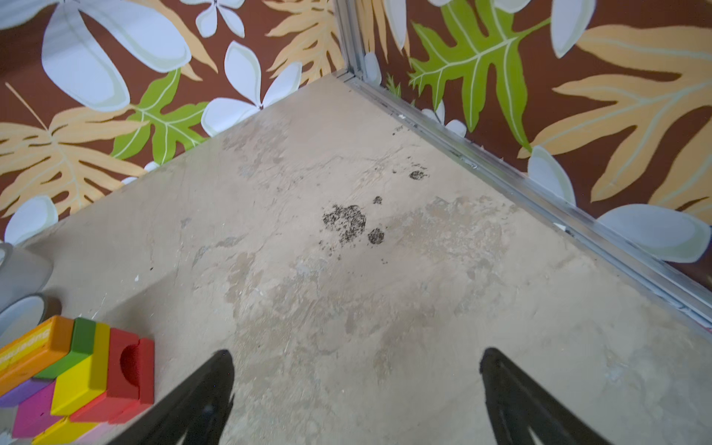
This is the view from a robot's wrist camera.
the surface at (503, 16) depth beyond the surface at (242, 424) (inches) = 2.0
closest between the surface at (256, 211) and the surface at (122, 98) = surface at (256, 211)
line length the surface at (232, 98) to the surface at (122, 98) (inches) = 6.5
